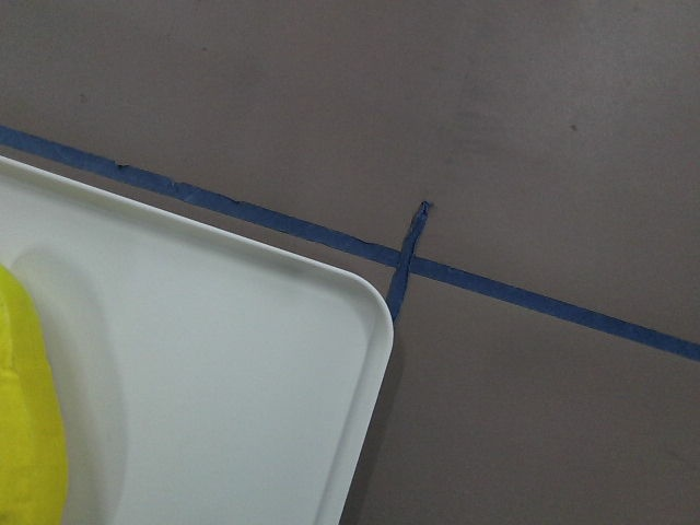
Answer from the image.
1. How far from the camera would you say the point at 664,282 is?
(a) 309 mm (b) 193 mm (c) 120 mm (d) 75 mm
a
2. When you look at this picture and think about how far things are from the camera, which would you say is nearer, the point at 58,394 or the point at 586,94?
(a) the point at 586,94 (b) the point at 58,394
b
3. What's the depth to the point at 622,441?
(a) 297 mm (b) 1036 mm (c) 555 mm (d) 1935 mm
a
